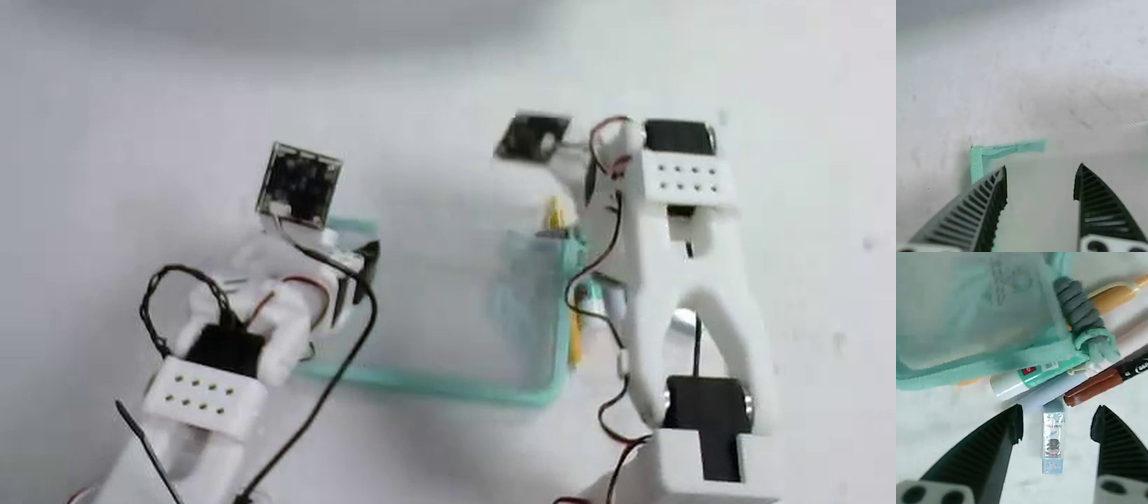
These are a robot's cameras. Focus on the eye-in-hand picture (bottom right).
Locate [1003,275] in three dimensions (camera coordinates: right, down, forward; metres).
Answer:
(-0.011, -0.062, 0.150)

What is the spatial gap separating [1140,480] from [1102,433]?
0.096 ft

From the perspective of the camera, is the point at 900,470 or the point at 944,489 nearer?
the point at 944,489

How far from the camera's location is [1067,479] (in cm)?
21.4

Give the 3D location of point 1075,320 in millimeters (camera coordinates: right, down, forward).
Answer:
(33, -35, 150)

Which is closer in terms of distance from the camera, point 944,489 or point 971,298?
point 944,489

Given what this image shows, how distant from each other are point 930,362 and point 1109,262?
0.14 m

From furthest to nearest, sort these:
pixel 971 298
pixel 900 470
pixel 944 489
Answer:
pixel 900 470, pixel 971 298, pixel 944 489

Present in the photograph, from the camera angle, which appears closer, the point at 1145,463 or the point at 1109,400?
the point at 1145,463

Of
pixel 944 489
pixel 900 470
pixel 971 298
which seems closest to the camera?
pixel 944 489

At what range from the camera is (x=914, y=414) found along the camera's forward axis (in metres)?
0.20

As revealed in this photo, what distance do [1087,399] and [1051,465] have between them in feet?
0.21

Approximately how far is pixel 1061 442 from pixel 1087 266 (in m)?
0.12

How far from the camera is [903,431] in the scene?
0.20 m

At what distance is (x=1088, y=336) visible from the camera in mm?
147

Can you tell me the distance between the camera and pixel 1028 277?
0.15 m

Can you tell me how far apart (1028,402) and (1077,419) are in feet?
0.14

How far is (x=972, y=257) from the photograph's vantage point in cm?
14.7

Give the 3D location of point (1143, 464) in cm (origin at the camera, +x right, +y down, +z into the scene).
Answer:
(4.3, 3.0, 8.4)

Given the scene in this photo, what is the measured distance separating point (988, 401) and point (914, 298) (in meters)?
0.09

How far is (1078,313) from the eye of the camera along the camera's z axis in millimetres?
148

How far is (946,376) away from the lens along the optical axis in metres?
0.17

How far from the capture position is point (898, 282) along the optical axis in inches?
6.16
